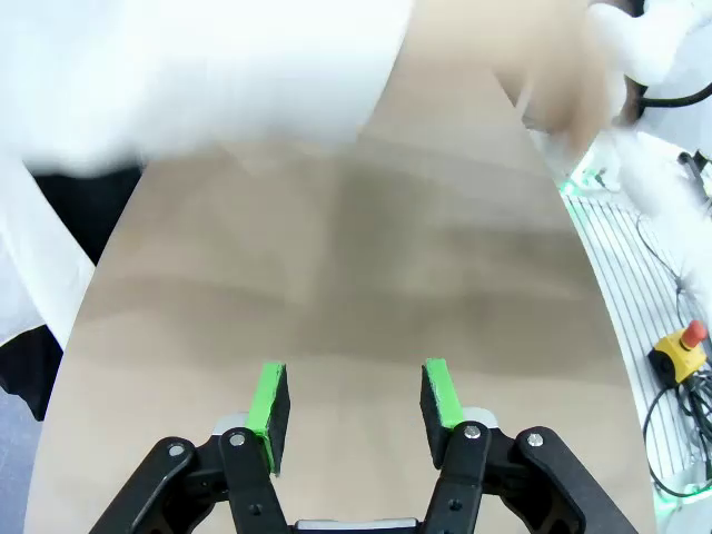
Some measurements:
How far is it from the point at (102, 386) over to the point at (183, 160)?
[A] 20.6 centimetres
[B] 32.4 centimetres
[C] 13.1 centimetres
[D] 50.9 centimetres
[B] 32.4 centimetres

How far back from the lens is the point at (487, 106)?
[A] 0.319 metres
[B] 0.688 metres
[B] 0.688 metres

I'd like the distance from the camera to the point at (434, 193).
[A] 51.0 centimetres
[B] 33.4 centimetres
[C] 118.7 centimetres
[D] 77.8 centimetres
[A] 51.0 centimetres

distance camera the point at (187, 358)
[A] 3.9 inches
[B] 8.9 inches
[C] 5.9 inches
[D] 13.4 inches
[D] 13.4 inches

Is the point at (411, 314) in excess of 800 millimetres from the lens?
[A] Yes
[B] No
[B] No

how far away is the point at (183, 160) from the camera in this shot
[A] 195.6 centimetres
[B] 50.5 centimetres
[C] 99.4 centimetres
[B] 50.5 centimetres

